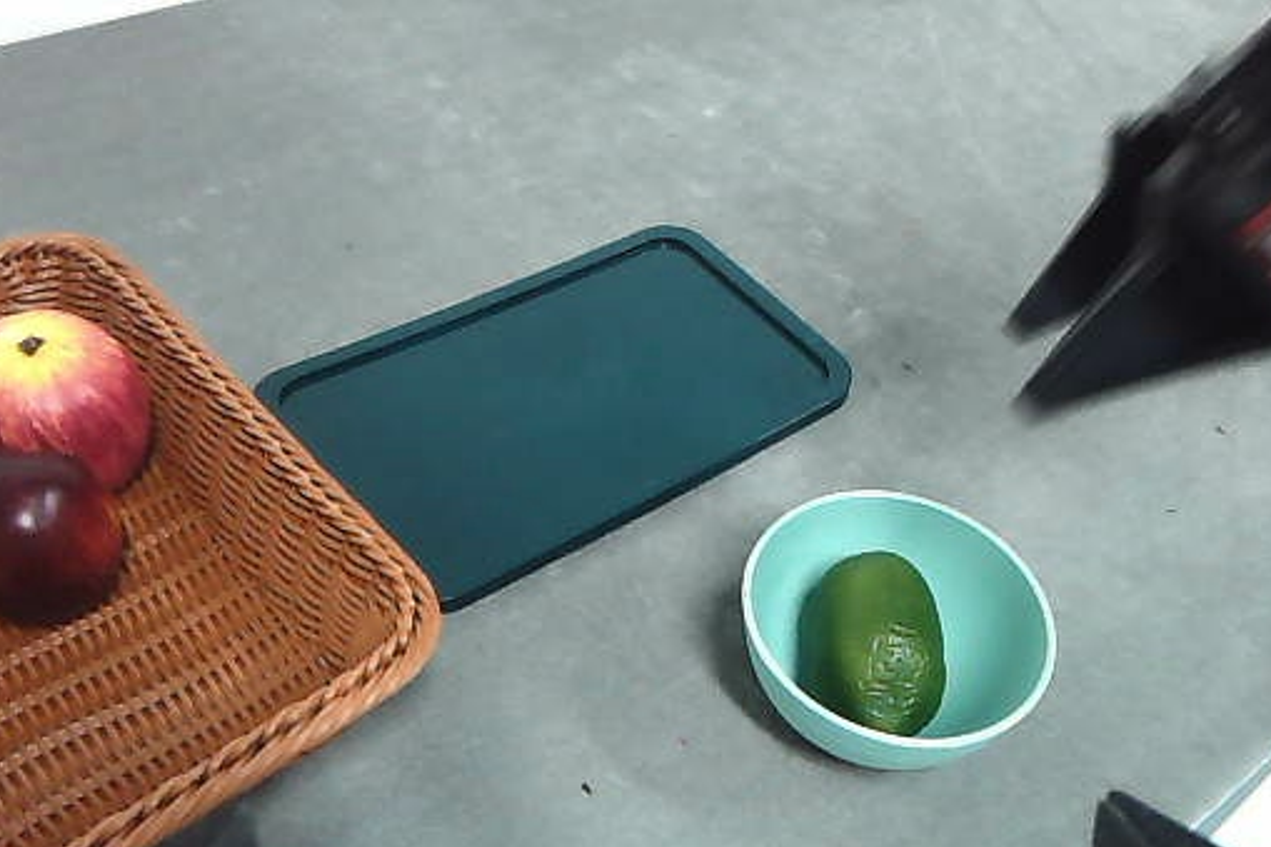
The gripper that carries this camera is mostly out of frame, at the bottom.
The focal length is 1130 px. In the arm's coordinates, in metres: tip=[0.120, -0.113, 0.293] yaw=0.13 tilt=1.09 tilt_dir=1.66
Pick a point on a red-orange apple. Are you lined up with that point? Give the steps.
Red-orange apple: pixel (48, 396)
Going straight down, the gripper lands: below the picture
Gap right in the picture: about -0.225 m
Gap up in the picture: about 0.274 m
Picture right, in the arm's axes = (cos(yaw), sin(yaw)) = (cos(0.13), sin(0.13)) = (0.992, 0.130)
Picture up, in the arm's axes = (-sin(yaw), cos(yaw)) = (-0.130, 0.992)
Move = gap right * picture right + gap up * picture up = -0.225 * (0.992, 0.130) + 0.274 * (-0.130, 0.992) = (-0.259, 0.243) m
Goal = tip + move = (0.120, -0.113) + (-0.259, 0.243) = (-0.139, 0.130) m
Length of the move = sqrt((-0.259)^2 + 0.243^2) = 0.355 m
Lined up (within 0.02 m)? 0.355 >= 0.02, so no
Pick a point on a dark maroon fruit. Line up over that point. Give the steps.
Dark maroon fruit: pixel (28, 530)
Going straight down, the gripper lands: below the picture
Gap right in the picture: about -0.217 m
Gap up in the picture: about 0.216 m
Picture right, in the arm's axes = (cos(yaw), sin(yaw)) = (cos(0.13), sin(0.13)) = (0.992, 0.130)
Picture up, in the arm's axes = (-sin(yaw), cos(yaw)) = (-0.130, 0.992)
Move = gap right * picture right + gap up * picture up = -0.217 * (0.992, 0.130) + 0.216 * (-0.130, 0.992) = (-0.243, 0.186) m
Goal = tip + move = (0.120, -0.113) + (-0.243, 0.186) = (-0.123, 0.073) m
Length of the move = sqrt((-0.243)^2 + 0.186^2) = 0.306 m
Lined up already (within 0.02 m)? 0.306 >= 0.02, so no
